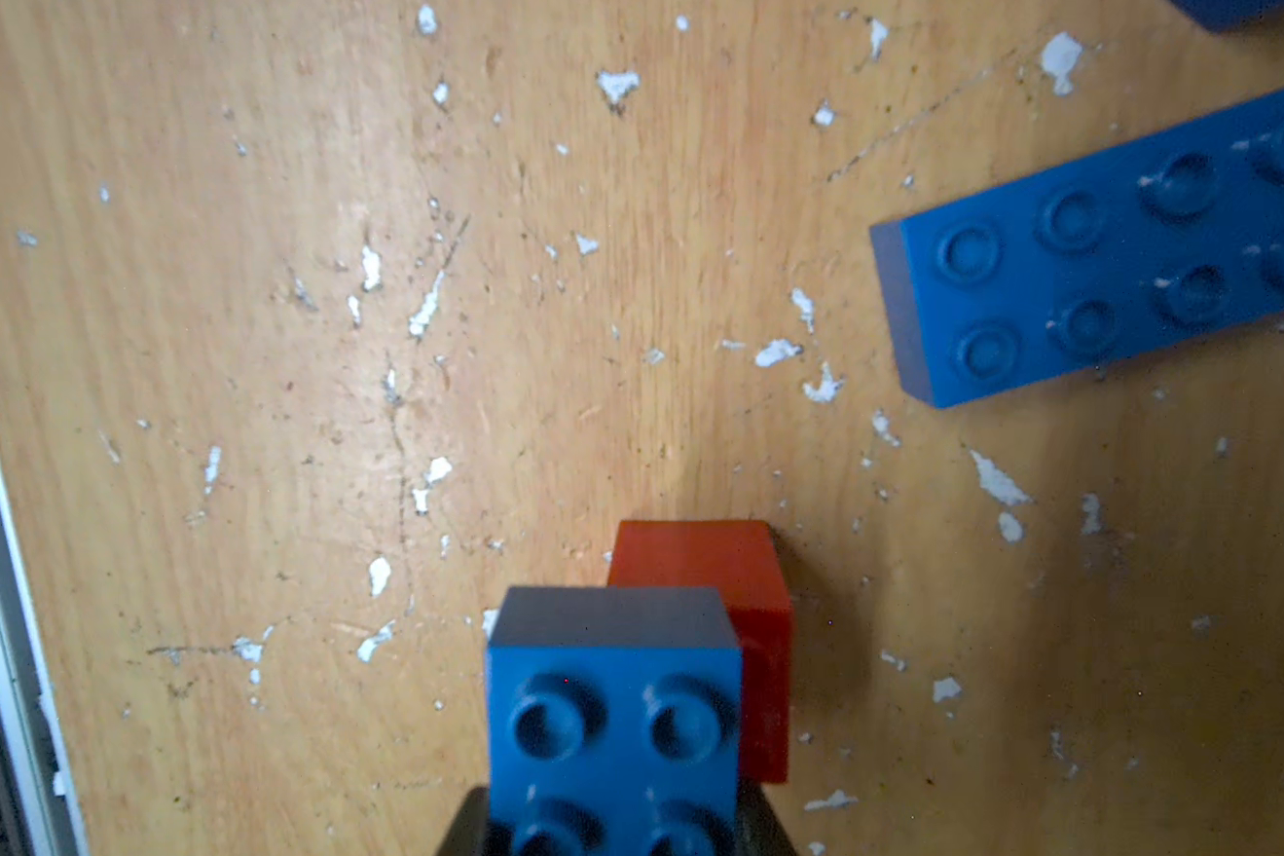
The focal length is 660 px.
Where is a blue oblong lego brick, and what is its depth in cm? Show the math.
Position in the image: (1178, 235)
Opposite edges: (1094, 153), (1154, 349)
Size in the image = √((1154 − 1094)² + (349 − 153)²) = 205 px
True size ≈ 3.2 cm
Distance = focal length × true size ÷ size in the image = 660 × 3.2 ÷ 205 = 10.3 cm
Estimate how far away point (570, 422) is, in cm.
14.2
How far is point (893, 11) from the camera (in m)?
0.117
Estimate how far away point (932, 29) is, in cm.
11.7
